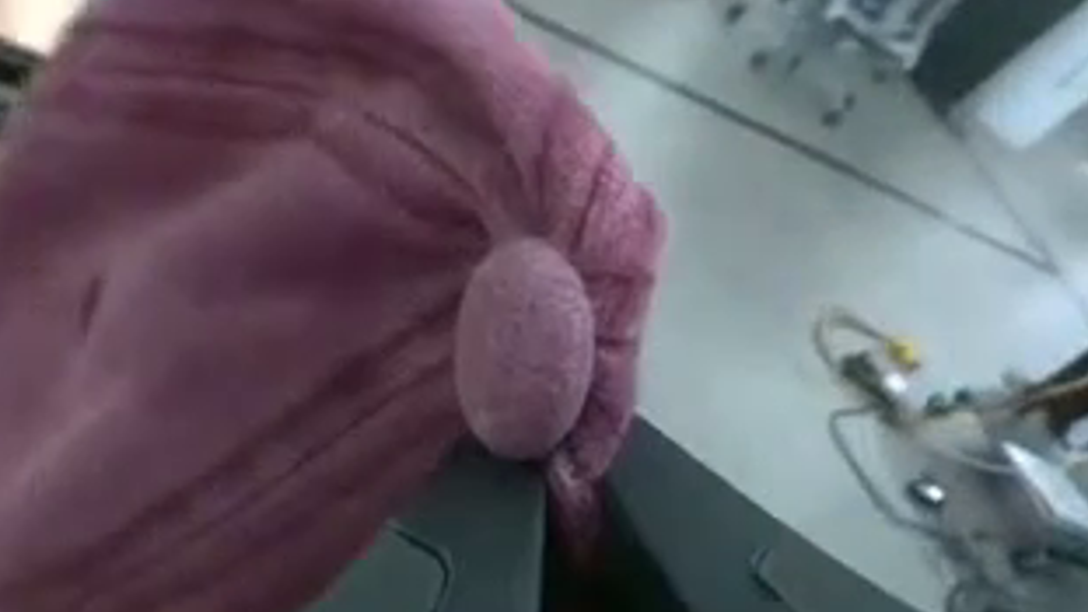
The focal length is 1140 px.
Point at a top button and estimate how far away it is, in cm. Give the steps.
Pixel: (523, 337)
Edges: (458, 344), (594, 355)
Apparent size = sqrt((594 - 458)**2 + (355 - 344)**2) = 136 px
Real size ~ 1.1 cm
Depth = focal length * real size / apparent size = 1140 * 1.1 / 136 = 9.2 cm
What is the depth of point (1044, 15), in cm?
464.9
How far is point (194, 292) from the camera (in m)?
0.116
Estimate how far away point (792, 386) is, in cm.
300.4
